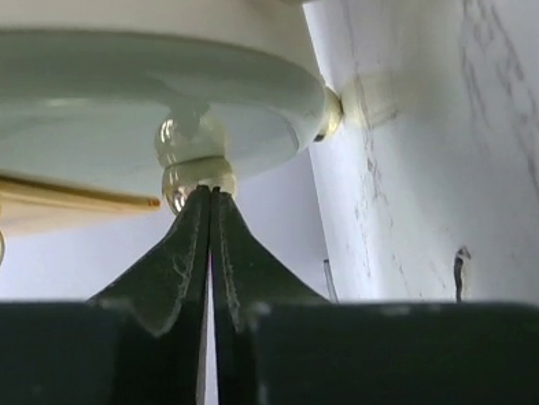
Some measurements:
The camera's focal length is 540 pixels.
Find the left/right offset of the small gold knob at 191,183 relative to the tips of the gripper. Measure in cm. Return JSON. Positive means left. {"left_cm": 0.5}
